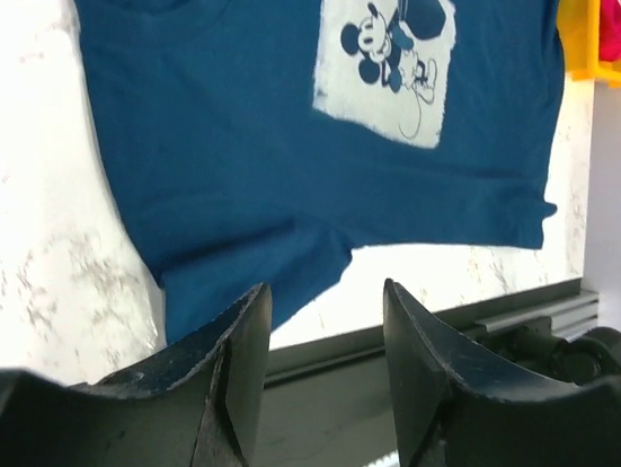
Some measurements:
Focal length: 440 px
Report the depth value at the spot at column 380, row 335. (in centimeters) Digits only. 46.8
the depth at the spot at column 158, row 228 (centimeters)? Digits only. 31.9
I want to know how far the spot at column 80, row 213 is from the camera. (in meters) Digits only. 0.292
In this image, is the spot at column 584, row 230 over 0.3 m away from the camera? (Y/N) Y
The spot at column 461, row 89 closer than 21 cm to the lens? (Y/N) N
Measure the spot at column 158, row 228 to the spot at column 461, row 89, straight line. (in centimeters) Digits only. 38.7
